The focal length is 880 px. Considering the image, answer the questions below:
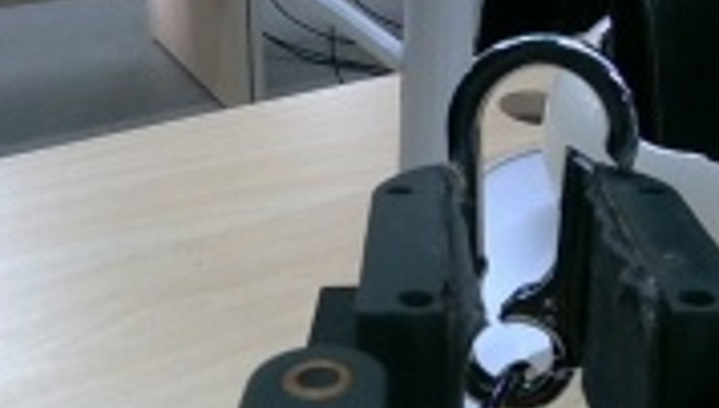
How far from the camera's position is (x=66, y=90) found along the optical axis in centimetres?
199.3

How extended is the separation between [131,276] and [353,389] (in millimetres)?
330

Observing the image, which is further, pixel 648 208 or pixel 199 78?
pixel 199 78

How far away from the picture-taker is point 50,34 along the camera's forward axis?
7.456 feet

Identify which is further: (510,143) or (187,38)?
(187,38)

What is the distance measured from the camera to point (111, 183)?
1.484ft

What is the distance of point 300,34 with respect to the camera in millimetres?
2172

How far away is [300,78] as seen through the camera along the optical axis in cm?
210.1

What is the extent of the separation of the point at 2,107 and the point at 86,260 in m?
1.702

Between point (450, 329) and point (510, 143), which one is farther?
point (510, 143)

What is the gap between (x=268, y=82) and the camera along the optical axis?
2070mm

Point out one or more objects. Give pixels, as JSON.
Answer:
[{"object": "glossy chromed metal carabiner", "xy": [543, 127]}]

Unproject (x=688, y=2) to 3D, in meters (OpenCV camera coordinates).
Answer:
(0.123, -0.075, 0.314)

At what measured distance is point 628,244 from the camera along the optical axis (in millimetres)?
87

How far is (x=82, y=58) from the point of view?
2.146m

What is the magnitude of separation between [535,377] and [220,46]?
184.9cm

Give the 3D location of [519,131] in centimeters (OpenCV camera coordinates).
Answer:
(9.5, -4.3, 51.4)

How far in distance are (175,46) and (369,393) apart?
6.862ft
